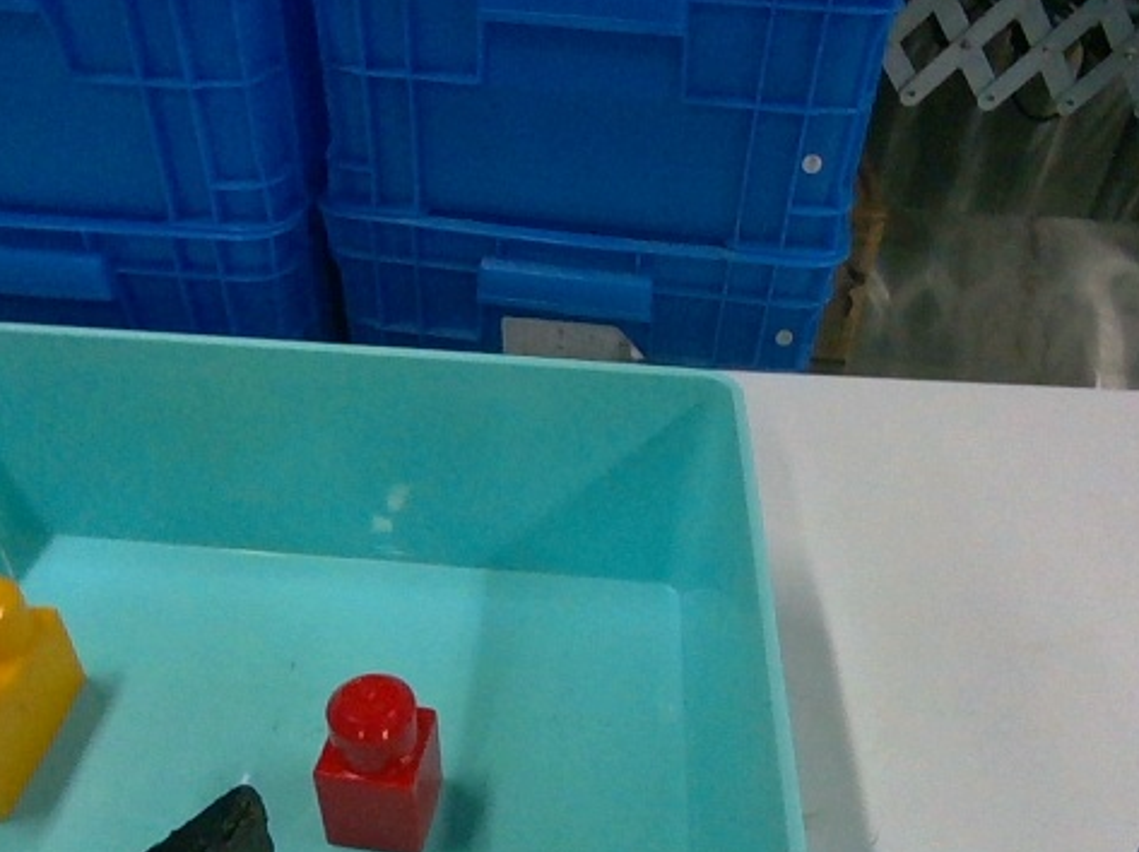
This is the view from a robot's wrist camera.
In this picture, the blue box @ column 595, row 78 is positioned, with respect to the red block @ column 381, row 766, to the right.
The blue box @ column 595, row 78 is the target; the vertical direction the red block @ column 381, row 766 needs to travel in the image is up.
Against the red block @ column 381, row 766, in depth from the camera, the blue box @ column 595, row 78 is farther.
